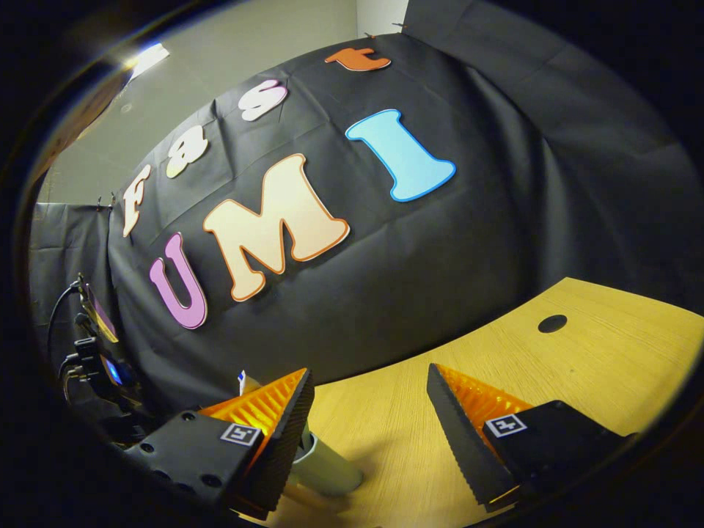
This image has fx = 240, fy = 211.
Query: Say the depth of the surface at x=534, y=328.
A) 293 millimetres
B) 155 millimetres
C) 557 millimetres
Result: A
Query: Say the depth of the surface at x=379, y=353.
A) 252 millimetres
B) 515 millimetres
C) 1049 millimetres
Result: B
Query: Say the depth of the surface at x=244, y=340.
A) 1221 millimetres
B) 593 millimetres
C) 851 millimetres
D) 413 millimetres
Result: B
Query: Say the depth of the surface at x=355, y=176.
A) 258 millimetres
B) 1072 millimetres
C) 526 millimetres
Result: C
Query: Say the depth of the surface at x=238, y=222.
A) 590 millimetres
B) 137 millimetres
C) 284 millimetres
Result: A
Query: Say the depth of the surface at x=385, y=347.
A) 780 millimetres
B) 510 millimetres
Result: B
